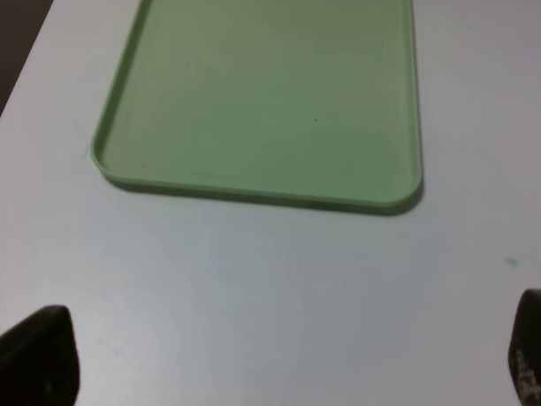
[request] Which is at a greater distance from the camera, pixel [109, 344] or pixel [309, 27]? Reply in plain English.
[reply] Pixel [309, 27] is more distant.
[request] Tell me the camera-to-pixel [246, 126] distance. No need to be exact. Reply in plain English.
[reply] Roughly 46 cm.
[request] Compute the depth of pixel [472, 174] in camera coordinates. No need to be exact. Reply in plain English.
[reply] Around 44 cm.
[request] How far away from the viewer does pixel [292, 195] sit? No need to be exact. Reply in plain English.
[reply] Somewhere near 42 cm.
